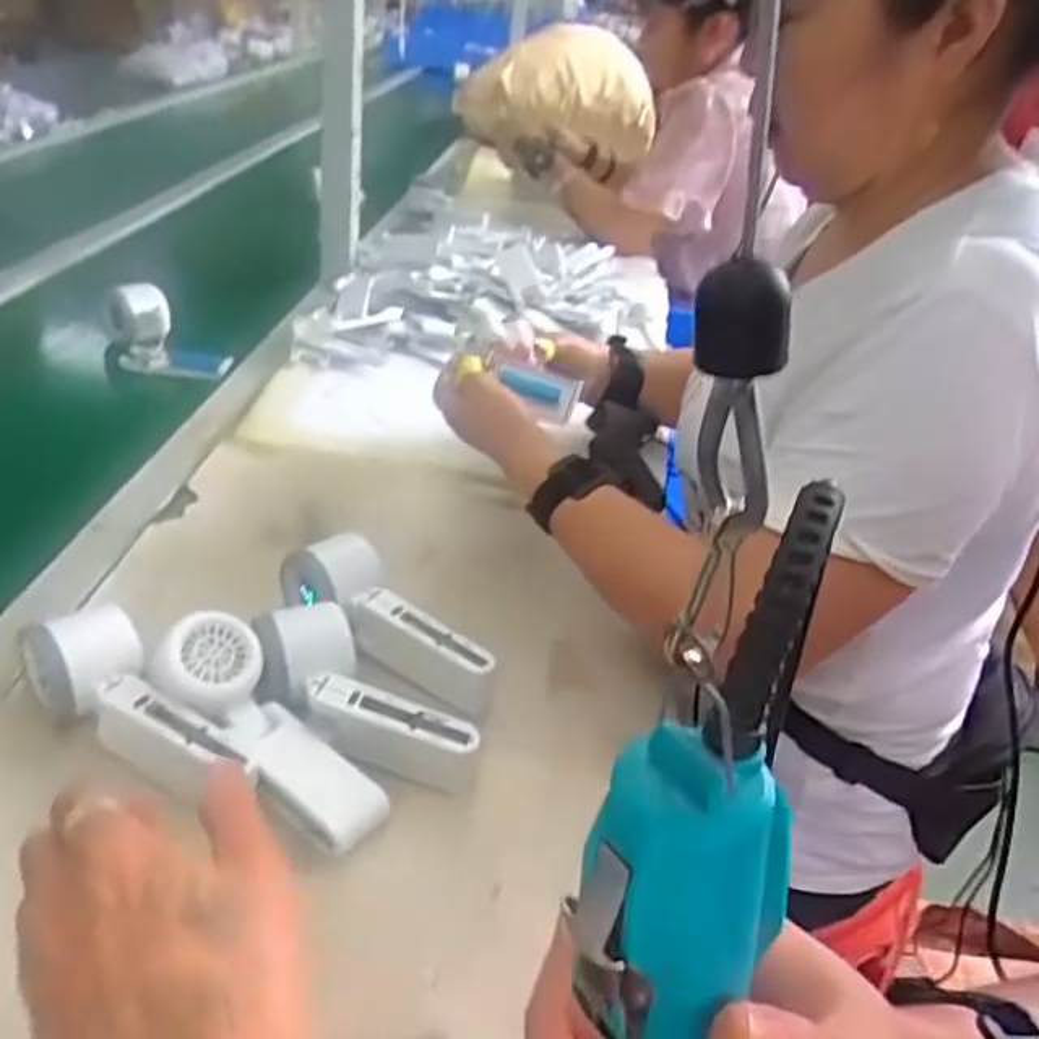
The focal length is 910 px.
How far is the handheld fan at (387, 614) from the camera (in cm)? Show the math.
Endpoints: (288, 554), (491, 683)
Actual size ~ 16.1 cm
Size in pixels = sqrt((491 - 288)**2 + (683 - 554)**2) = 241 px
Distance = focal length * actual size / size in pixels = 910 * 16.1 / 241 = 60.8 cm
